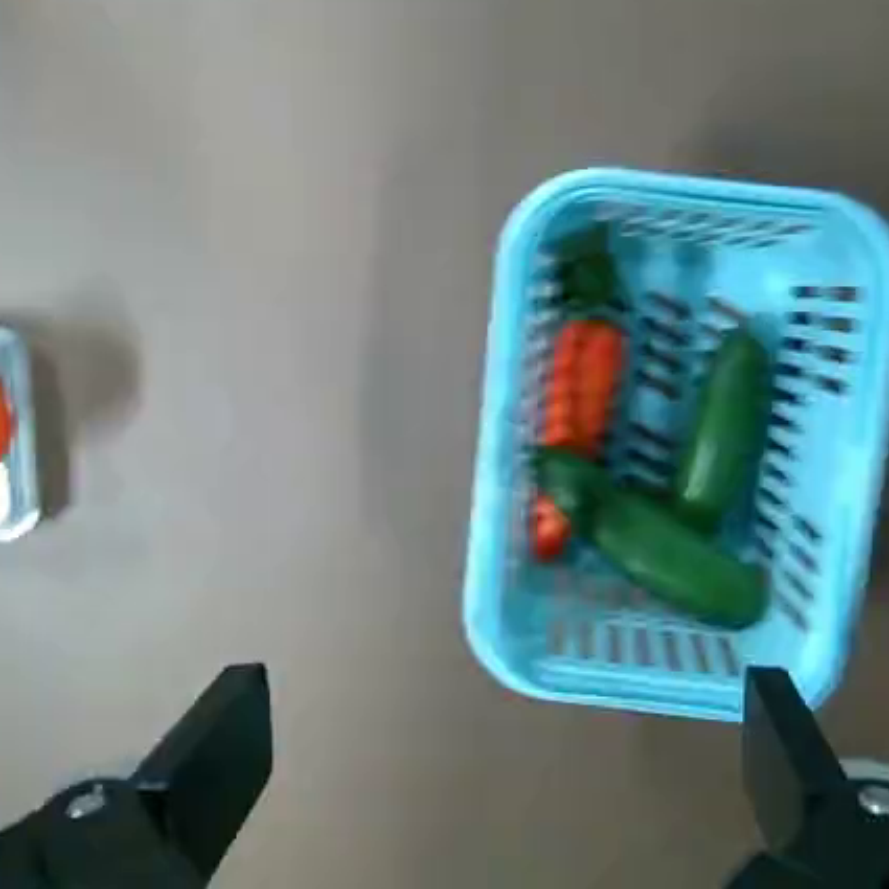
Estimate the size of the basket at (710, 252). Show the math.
Real size ≈ 27.1 cm
Opposite edges: (655, 713), (715, 180)
Size in the image = √((715 − 655)² + (713 − 180)²) = 536 px
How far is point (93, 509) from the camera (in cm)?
58.5
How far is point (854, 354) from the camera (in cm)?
41.8
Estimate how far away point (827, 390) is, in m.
0.456
